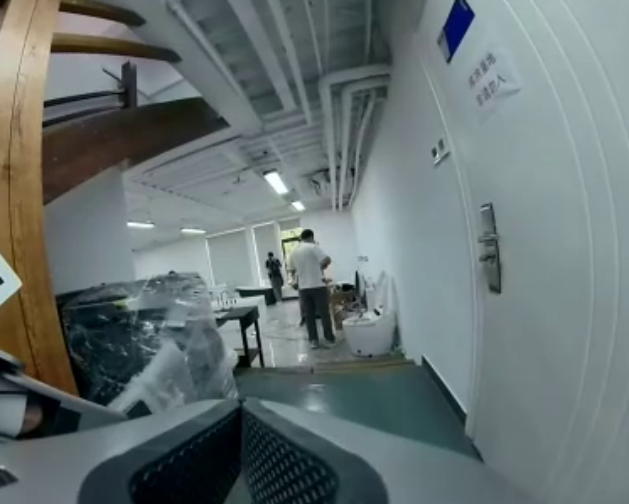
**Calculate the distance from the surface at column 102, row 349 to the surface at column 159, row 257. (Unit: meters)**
4.35 metres.

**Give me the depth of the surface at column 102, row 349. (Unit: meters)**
0.70 metres.

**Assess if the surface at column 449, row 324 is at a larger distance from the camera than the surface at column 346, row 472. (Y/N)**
Y.

